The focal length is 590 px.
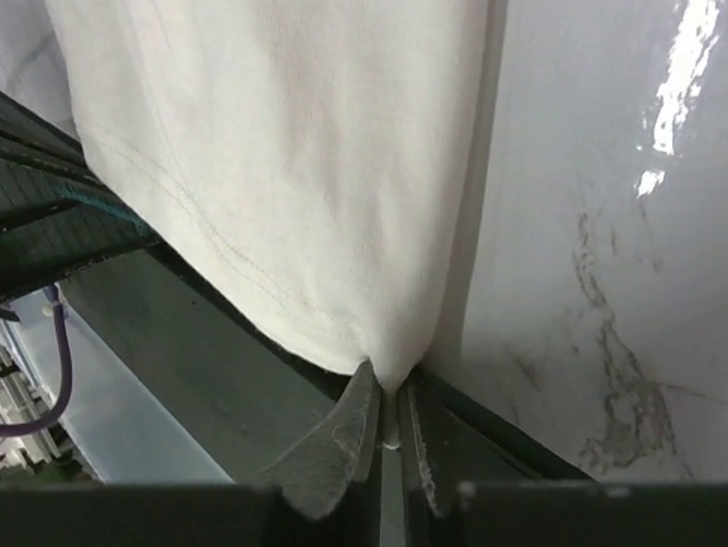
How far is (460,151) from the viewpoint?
0.320 feet

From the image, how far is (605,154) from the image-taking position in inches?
3.18

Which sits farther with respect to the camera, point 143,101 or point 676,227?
point 143,101

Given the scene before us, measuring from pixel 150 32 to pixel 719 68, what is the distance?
0.430ft

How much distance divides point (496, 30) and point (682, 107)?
0.029 meters

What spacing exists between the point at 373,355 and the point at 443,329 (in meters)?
0.018

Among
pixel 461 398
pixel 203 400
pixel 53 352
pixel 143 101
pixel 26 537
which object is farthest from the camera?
pixel 53 352

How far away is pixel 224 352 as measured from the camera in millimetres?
230

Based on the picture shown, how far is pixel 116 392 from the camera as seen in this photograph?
0.433 m

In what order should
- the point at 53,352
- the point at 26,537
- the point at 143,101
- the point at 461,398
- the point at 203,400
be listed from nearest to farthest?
the point at 26,537 < the point at 461,398 < the point at 143,101 < the point at 203,400 < the point at 53,352

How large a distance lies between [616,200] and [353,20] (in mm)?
54

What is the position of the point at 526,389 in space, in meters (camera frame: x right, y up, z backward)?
(0.032, -0.023, -0.113)

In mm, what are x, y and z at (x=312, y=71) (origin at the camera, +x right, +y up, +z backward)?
(-10, 39, -114)

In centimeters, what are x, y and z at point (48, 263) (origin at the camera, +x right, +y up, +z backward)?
(-11.4, 0.3, -21.9)

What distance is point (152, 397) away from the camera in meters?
0.355

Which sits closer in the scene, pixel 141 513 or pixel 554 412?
pixel 141 513

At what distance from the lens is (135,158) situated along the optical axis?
18.7cm

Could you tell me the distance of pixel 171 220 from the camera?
182mm

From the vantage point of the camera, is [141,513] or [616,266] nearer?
[141,513]

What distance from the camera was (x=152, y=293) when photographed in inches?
10.53

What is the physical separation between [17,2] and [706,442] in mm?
280

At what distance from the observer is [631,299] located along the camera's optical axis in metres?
0.087
